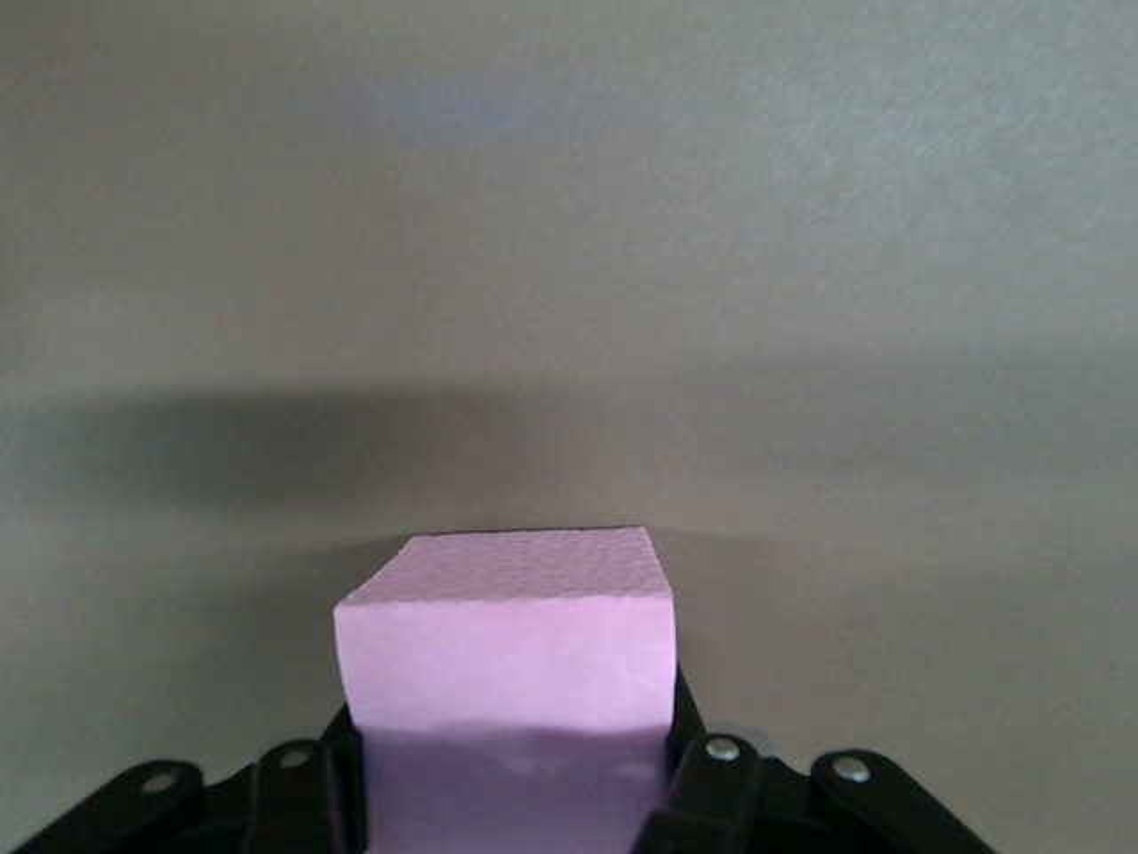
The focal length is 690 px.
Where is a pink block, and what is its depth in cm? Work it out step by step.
Location: (507, 659)
Opposite edges: (348, 699), (671, 689)
Span in pixels = sqrt((671 - 348)^2 + (699 - 689)^2) = 323 px
Actual span: about 5.6 cm
Depth = focal length * actual span / span in pixels = 690 * 5.6 / 323 = 12.0 cm
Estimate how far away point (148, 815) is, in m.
0.097
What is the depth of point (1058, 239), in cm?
16.1
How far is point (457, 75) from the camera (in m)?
0.160
